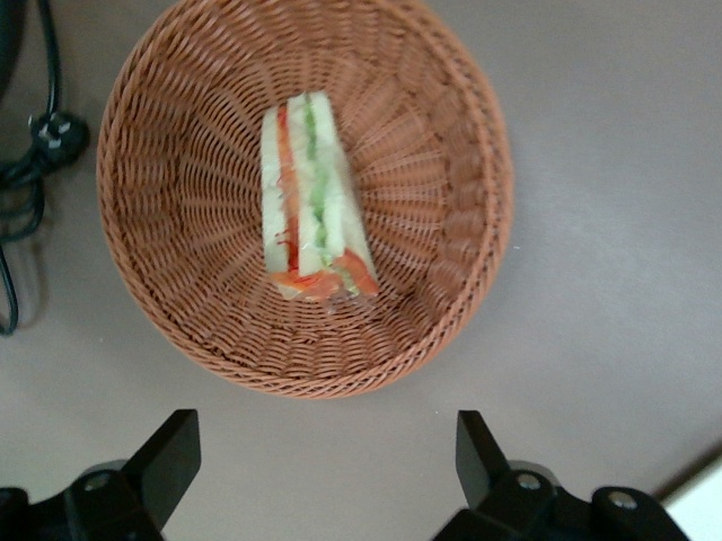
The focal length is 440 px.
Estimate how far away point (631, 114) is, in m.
0.304
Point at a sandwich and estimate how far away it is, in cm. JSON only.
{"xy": [310, 203], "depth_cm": 24.7}
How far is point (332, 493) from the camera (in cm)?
41.4
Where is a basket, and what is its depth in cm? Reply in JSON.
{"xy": [463, 148], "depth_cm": 29.4}
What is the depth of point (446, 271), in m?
0.319
